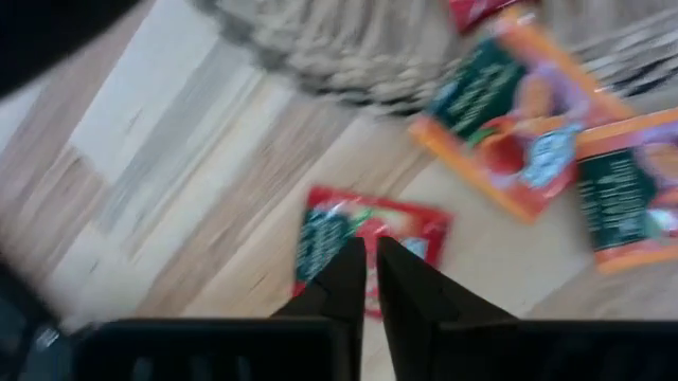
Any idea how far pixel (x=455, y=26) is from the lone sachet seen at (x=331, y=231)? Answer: 0.117 m
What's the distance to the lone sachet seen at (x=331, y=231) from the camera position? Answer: 0.186 m
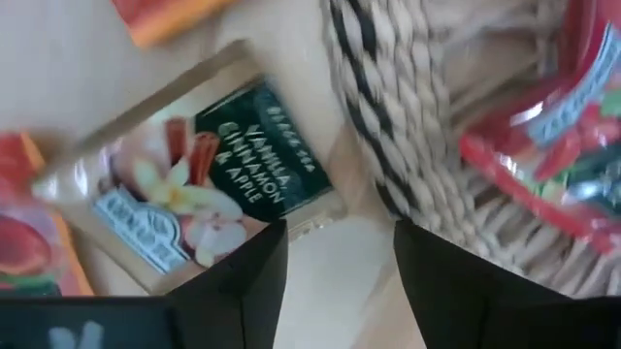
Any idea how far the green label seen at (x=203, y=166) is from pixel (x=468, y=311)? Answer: 0.077 m
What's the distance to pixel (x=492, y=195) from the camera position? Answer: 0.106 m
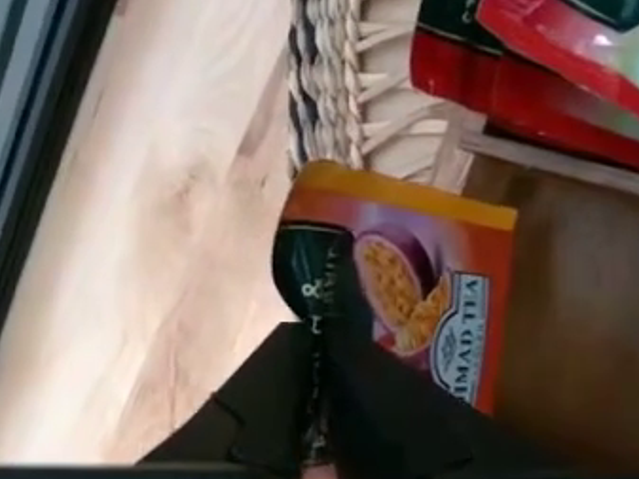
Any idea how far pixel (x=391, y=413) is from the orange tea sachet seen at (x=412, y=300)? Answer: 0.049 m
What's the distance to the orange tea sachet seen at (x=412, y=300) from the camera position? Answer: 0.118 m
